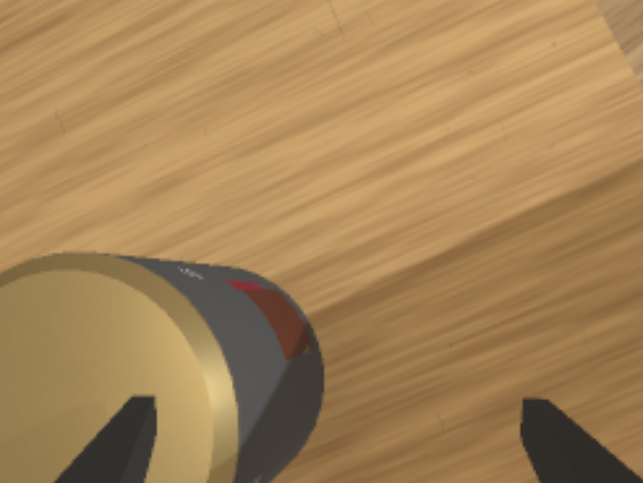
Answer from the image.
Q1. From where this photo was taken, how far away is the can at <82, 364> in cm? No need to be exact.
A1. 16 cm

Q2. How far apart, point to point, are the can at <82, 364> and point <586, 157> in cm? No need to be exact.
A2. 17 cm

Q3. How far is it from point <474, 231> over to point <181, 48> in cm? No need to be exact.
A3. 12 cm

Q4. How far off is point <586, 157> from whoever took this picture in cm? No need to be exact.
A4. 26 cm

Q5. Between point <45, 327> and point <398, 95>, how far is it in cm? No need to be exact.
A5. 15 cm

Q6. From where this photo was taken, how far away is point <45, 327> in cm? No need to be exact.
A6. 17 cm

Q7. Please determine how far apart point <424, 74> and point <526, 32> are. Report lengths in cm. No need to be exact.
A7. 4 cm

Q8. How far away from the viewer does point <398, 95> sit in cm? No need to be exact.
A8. 27 cm

